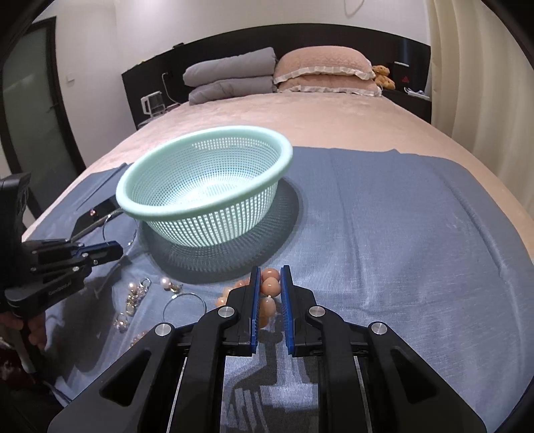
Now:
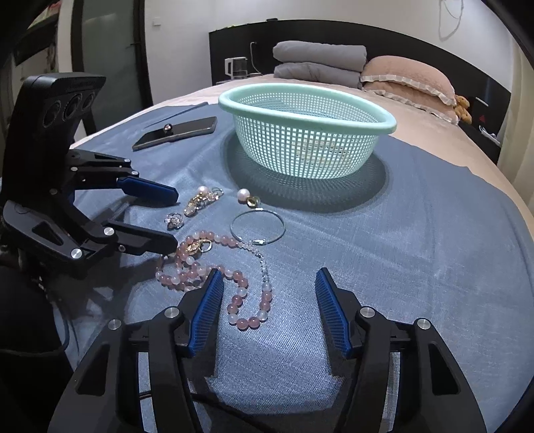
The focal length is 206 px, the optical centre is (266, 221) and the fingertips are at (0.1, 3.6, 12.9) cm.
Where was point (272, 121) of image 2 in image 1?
[168, 218]
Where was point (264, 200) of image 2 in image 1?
[185, 280]
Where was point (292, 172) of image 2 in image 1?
[203, 244]
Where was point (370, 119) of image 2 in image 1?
[270, 150]
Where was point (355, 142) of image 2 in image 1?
[251, 202]
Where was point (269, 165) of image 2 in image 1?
[181, 243]
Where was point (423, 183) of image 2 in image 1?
[343, 195]
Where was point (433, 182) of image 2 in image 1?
[355, 189]
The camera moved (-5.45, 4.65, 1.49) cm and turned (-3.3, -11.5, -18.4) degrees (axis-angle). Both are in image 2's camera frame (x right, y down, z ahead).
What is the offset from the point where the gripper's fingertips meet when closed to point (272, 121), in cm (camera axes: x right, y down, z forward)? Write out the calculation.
In image 1: (168, 218)
Lens distortion: too large to triangulate
Depth ≈ 14.6 cm
Right of the camera ≈ 0.5 cm
Down from the camera ≈ -7.8 cm
Offset = (right, down, depth) - fingertips = (0.5, -7.8, 14.6) - (0.1, 3.6, 12.9) = (0.4, -11.4, 1.7) cm
Between the fingers? no
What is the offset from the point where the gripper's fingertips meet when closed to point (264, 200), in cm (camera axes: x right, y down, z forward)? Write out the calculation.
In image 1: (185, 280)
Lens distortion: too large to triangulate
Depth ≈ 19.3 cm
Right of the camera = (x - centre x) × depth / focal length = (264 - 266) × 19.3 / 206 = -0.2 cm
Down from the camera = (y - centre y) × depth / focal length = (200 - 221) × 19.3 / 206 = -2.0 cm
Offset = (right, down, depth) - fingertips = (-0.2, -2.0, 19.3) - (0.1, 3.6, 12.9) = (-0.3, -5.6, 6.4) cm
Between the fingers? no
